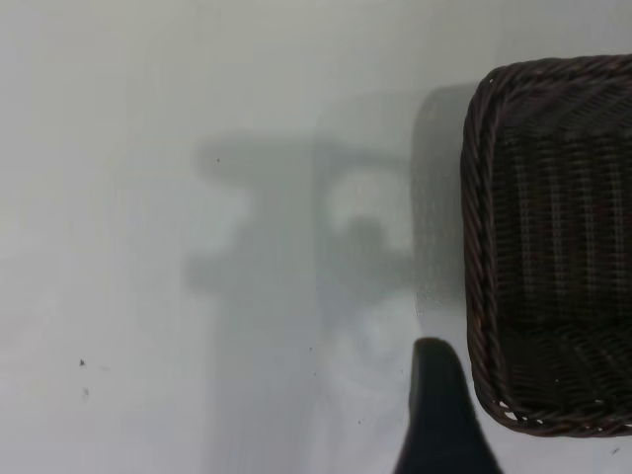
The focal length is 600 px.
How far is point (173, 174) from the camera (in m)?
0.411
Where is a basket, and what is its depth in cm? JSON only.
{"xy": [553, 247], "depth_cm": 41.0}
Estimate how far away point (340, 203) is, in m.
0.417
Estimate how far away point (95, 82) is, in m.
0.407
